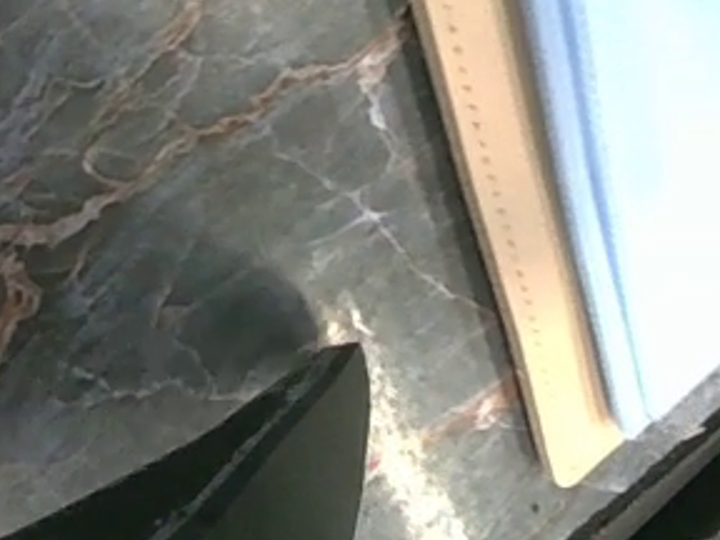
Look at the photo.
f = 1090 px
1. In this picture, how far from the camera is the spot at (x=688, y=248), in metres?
approximately 0.182 metres
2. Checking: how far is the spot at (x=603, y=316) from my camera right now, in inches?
approximately 6.9 inches
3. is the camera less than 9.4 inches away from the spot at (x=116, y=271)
yes
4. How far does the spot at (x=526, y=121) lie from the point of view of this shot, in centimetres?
approximately 15.4 centimetres
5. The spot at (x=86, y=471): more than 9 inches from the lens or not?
no
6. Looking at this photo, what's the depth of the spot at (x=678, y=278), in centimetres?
approximately 18.4 centimetres
